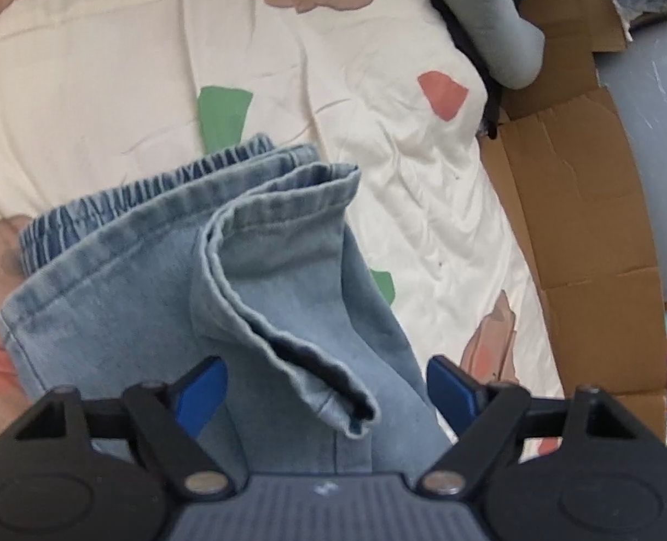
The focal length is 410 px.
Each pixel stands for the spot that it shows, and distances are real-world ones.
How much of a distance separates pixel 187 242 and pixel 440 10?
0.442m

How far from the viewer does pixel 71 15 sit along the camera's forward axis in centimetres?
21.3

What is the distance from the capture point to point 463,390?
4.19 inches

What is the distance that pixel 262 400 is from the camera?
232mm

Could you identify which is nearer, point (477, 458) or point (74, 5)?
point (477, 458)

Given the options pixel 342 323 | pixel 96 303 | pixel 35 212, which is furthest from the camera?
pixel 342 323

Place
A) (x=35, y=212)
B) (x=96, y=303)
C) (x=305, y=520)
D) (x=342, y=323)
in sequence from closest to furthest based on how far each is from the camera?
(x=305, y=520), (x=96, y=303), (x=35, y=212), (x=342, y=323)

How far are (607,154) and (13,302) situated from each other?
2.370 ft

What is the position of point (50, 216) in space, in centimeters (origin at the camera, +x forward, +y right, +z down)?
(16.6, -14.2, -2.7)

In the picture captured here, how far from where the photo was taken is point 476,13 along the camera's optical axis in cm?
39.0

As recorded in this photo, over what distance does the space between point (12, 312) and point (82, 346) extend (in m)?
0.040

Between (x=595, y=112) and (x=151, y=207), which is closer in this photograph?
(x=151, y=207)

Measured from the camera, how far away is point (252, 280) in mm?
225

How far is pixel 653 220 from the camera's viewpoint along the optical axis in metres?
0.504

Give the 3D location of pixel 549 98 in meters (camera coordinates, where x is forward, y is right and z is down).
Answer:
(0.564, 0.363, -0.287)

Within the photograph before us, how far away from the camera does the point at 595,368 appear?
588mm

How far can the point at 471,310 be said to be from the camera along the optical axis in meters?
0.455

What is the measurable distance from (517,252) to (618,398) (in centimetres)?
33.6

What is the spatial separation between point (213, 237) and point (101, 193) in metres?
0.081

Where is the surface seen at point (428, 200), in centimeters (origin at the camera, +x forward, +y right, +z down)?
(42.5, 10.3, -7.5)

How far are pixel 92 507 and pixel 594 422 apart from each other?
0.351 feet

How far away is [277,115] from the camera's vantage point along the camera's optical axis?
30.7 cm
